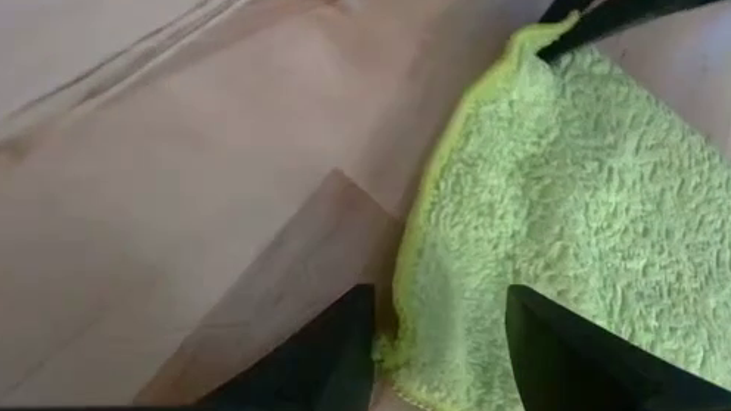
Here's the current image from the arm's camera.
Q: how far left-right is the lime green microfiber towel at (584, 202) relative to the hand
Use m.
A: right by 0.049
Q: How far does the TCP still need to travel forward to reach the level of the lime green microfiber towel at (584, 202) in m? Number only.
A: 0.047
